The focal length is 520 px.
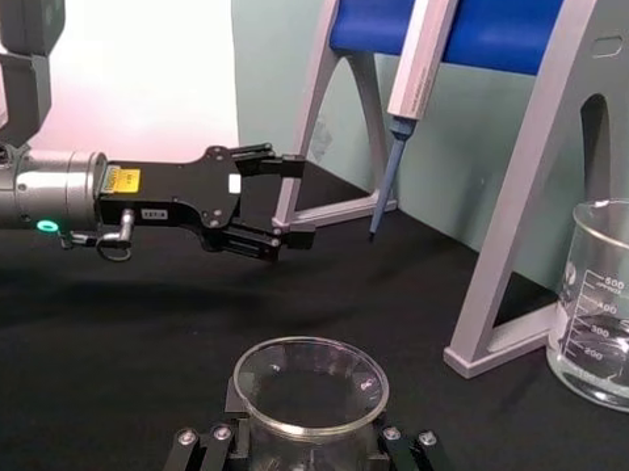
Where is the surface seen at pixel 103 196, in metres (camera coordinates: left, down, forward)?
(0.144, -0.027, 0.342)

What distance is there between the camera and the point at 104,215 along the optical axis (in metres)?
0.349

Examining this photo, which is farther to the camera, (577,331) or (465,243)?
(465,243)

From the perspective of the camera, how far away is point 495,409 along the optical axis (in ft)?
1.139

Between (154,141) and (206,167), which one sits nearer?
(206,167)

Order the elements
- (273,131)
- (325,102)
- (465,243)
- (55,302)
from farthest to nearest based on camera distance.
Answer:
(273,131)
(325,102)
(465,243)
(55,302)

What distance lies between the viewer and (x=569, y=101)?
32.0 centimetres

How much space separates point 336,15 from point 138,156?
667 mm

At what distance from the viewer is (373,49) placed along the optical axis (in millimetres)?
473

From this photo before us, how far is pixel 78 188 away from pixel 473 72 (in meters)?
0.392

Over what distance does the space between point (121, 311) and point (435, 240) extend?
13.34 inches

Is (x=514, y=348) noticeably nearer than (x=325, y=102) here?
Yes

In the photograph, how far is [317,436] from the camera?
0.444 ft

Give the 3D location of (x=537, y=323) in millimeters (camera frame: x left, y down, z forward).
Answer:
(-174, 69, 417)

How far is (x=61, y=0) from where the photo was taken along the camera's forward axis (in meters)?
0.270

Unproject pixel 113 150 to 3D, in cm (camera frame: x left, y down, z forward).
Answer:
(41.2, -17.5, 103.2)

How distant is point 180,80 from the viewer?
1026 millimetres

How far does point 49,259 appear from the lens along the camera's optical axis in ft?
1.736

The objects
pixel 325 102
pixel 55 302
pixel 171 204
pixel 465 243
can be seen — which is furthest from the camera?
pixel 325 102

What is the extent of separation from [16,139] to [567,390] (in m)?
0.399

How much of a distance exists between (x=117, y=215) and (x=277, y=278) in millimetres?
188

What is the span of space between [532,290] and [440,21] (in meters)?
0.256

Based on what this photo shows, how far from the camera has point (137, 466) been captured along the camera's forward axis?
0.295 metres
